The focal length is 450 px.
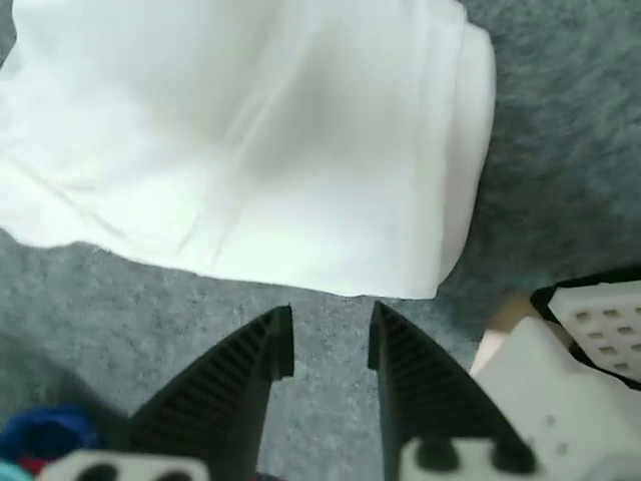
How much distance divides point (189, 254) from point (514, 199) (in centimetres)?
14.5

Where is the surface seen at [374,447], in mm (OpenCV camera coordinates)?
(28, 104, 229)

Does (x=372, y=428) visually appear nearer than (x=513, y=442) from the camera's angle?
No

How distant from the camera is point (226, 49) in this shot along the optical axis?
0.605 feet

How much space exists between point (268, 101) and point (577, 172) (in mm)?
125

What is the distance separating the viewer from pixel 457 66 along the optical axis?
6.66 inches

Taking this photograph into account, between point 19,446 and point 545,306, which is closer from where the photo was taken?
point 545,306

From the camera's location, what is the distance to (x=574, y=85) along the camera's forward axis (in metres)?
0.168

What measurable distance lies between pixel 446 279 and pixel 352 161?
66 mm

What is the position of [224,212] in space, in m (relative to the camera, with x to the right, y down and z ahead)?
(-0.042, -0.013, 0.202)

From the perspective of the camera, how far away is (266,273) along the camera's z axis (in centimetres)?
21.0

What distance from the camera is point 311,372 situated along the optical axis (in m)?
0.224

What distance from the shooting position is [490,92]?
174 millimetres

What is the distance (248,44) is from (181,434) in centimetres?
15.2

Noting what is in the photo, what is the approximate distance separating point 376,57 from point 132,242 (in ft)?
0.458

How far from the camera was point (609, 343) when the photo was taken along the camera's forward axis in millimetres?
176

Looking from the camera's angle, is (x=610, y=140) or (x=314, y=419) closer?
(x=610, y=140)

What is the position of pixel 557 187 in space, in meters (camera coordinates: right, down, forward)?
(0.094, -0.021, 0.179)

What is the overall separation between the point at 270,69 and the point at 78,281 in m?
0.149

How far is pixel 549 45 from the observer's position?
16.6cm

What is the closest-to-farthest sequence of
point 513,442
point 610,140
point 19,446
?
point 513,442 < point 610,140 < point 19,446

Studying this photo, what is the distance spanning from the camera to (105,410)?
0.259m

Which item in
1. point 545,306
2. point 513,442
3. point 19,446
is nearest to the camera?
point 513,442
